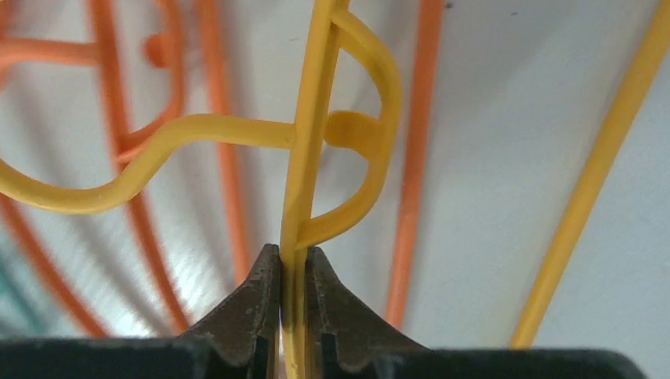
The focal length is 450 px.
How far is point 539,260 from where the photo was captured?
0.163 meters

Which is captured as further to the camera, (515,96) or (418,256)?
(418,256)

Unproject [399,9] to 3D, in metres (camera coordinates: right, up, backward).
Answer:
(0.018, 0.052, -0.131)

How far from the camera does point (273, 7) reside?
0.134 meters

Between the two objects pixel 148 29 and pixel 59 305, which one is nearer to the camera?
pixel 148 29

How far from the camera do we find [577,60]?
135mm

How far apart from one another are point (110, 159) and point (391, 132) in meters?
0.106

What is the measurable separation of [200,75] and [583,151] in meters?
0.124

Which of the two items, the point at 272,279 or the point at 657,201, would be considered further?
the point at 657,201

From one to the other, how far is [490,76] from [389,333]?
0.298ft

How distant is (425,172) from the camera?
0.152 m

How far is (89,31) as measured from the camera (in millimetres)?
133

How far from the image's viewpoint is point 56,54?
0.134 metres

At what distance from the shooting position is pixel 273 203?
0.525ft

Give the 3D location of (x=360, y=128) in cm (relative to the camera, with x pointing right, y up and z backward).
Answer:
(0.7, 1.6, -12.3)

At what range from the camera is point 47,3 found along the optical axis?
0.136 metres

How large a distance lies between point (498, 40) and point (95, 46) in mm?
121

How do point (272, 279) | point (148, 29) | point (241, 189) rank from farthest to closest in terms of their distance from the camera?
point (241, 189)
point (148, 29)
point (272, 279)

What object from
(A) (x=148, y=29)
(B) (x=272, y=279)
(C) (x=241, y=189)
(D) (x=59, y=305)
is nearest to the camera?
(B) (x=272, y=279)

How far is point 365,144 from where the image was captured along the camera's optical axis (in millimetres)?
123

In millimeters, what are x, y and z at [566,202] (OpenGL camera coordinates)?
(76, -5, -153)

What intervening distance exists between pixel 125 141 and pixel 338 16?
83 mm

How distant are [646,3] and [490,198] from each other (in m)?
0.068
